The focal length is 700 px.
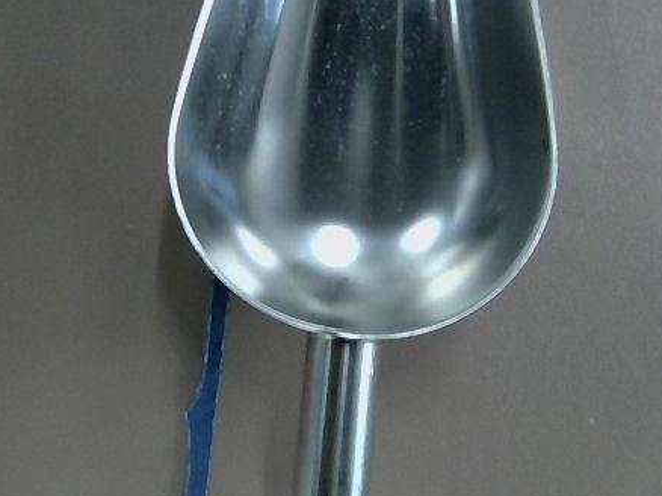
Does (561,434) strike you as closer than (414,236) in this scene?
No

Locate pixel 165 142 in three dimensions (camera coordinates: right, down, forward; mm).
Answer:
(-52, -33, 216)

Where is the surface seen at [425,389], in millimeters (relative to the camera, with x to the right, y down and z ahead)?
(30, 45, 225)

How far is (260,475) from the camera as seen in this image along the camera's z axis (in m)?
0.222

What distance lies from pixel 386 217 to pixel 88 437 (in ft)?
0.384

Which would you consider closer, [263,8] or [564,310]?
[263,8]

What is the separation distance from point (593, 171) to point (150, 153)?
0.139 meters

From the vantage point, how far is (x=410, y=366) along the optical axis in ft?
0.735

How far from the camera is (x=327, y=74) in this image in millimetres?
209

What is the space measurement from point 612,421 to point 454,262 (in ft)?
0.250

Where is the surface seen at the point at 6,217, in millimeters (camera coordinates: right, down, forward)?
(-103, -10, 214)

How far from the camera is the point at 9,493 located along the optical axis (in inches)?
8.58

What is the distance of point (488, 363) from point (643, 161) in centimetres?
7.9

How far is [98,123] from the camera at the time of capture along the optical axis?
0.705ft

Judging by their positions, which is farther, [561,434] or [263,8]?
[561,434]

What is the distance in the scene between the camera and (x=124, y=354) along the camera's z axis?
21.8 cm

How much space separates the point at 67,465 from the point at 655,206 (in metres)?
0.203

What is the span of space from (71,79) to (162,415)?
110 millimetres

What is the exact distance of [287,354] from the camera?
22.1 cm

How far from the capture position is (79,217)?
21.6cm

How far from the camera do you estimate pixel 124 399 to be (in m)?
0.219
